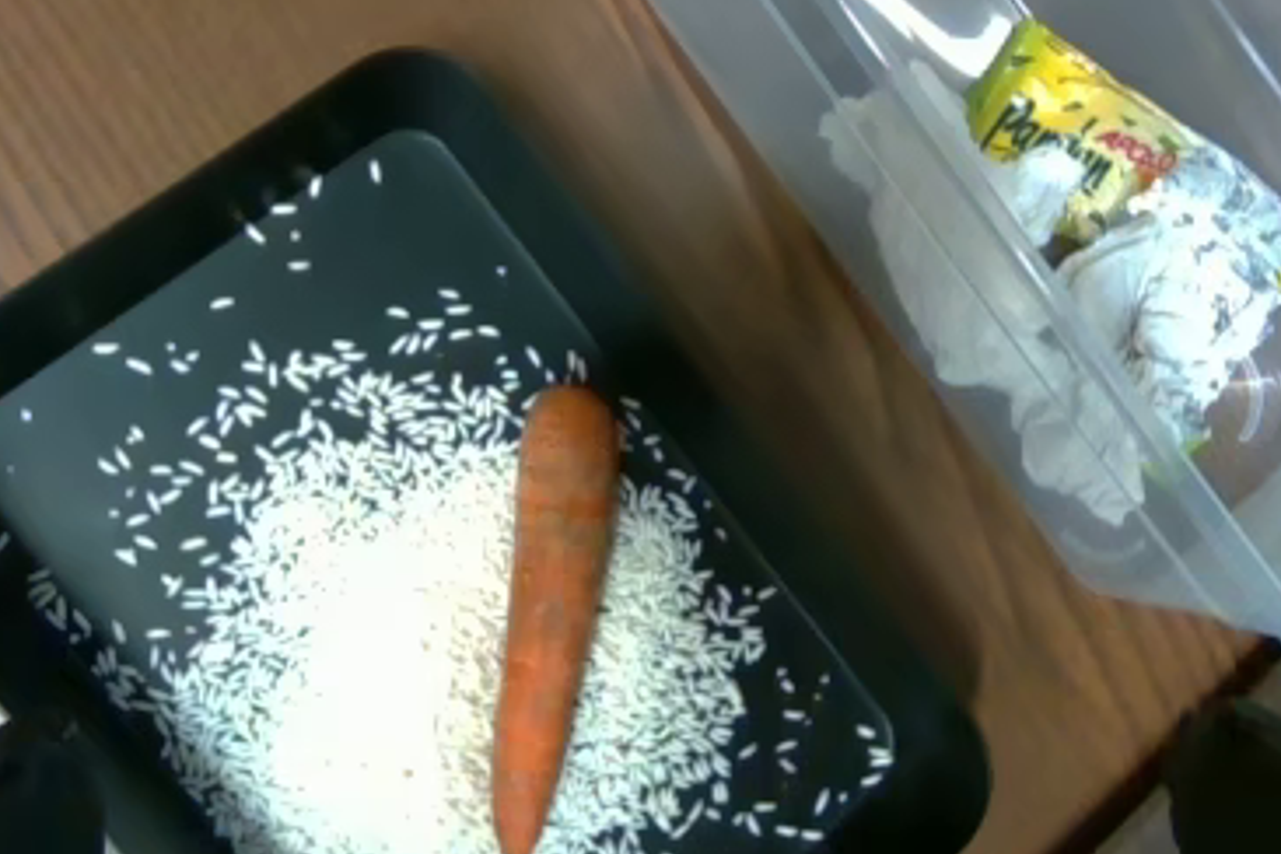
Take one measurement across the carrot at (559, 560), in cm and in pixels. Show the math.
Actual span ~ 12.8 cm
Edge pixels: (532, 850), (576, 386)
Span in pixels = sqrt((576 - 532)**2 + (850 - 386)**2) = 466 px
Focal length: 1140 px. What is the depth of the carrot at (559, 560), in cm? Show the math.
Distance from the camera = focal length * actual span / span in pixels = 1140 * 12.8 / 466 = 31.3 cm
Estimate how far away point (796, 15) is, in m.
0.287
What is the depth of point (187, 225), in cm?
30.3
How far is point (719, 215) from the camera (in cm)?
36.0
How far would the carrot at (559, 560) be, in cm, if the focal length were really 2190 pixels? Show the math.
Distance from the camera = focal length * actual span / span in pixels = 2190 * 12.8 / 466 = 60.2 cm
